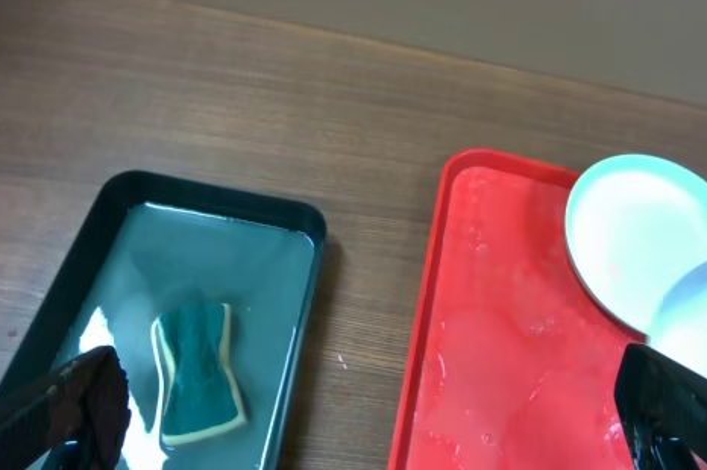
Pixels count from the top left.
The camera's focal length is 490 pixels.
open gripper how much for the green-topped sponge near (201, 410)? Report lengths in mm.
About 47 mm.
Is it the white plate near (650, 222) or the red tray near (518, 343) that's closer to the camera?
The red tray.
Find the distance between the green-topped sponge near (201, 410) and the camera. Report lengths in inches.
About 12.9 in.
